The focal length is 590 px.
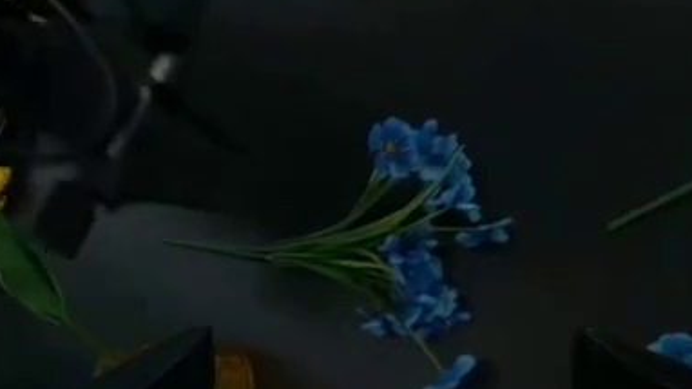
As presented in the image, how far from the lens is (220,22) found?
22.40 inches

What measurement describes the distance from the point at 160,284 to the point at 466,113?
0.289m

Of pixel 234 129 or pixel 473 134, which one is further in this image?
pixel 234 129

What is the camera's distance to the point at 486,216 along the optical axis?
0.390 metres

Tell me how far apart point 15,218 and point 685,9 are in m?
0.619

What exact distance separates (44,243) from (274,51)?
10.68 inches

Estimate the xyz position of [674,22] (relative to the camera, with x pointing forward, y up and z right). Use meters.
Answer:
(0.378, 0.107, 0.205)

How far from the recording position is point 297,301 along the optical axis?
0.433 metres

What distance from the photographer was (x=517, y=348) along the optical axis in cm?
35.4

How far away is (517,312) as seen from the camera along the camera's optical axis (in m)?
0.361

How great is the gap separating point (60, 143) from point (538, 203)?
289 mm

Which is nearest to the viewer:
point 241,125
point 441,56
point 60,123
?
point 60,123

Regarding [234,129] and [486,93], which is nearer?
[486,93]

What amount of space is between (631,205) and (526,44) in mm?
137

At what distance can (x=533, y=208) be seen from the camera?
0.378 m

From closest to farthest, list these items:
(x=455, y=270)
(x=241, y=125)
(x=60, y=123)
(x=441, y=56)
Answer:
(x=60, y=123) → (x=455, y=270) → (x=441, y=56) → (x=241, y=125)

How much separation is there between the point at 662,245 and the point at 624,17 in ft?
0.509

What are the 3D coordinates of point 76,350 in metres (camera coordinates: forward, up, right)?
(0.519, -0.141, -0.244)

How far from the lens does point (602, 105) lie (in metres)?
0.381

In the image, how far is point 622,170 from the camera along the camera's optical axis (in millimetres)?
361

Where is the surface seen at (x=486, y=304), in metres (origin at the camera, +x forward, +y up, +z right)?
(0.370, -0.071, 0.089)

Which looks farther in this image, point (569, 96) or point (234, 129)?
point (234, 129)

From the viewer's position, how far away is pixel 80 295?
0.539 meters
